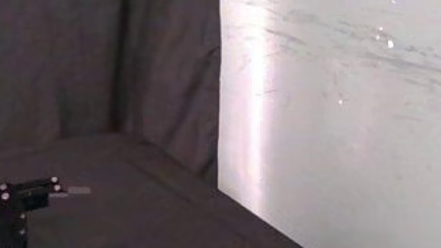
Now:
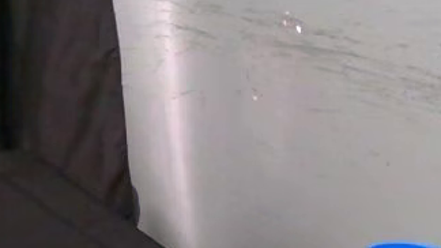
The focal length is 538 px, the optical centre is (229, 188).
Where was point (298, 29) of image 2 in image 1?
[390, 44]
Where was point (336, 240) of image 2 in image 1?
[406, 233]
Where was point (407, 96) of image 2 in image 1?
out of view
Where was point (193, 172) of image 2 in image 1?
[269, 163]
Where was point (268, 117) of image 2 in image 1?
[351, 119]
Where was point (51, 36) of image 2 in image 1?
[161, 33]
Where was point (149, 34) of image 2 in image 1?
[238, 35]
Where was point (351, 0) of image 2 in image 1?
out of view
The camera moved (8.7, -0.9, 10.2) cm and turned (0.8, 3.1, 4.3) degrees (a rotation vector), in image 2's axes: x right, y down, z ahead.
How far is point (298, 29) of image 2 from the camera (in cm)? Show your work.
Match in image 1: (390, 44)
Lens distortion: small
Without the rotation = (390, 44) rotated by (-0.8, -3.1, -4.3) degrees = (348, 44)
Disparity in x = 348 - 298 = 50 px
Pixels from centre = 348 - 229 = 119 px
Depth = (focal length * move right - pixels from centre * move ahead) / disparity = (538 * 8.7 - 119 * 10.2) / 50 = (4680.6 - 1213.8) / 50 = 3466.8 / 50 = 69.3 cm
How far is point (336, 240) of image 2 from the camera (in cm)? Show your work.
Match in image 1: (406, 233)
Lens distortion: small
Without the rotation = (406, 233) rotated by (-0.8, -3.1, -4.3) degrees = (378, 228)
Disparity in x = 378 - 336 = 42 px
Pixels from centre = 378 - 229 = 149 px
Depth = (focal length * move right - pixels from centre * move ahead) / disparity = (538 * 8.7 - 149 * 10.2) / 42 = (4680.6 - 1519.8) / 42 = 3160.8 / 42 = 75.3 cm
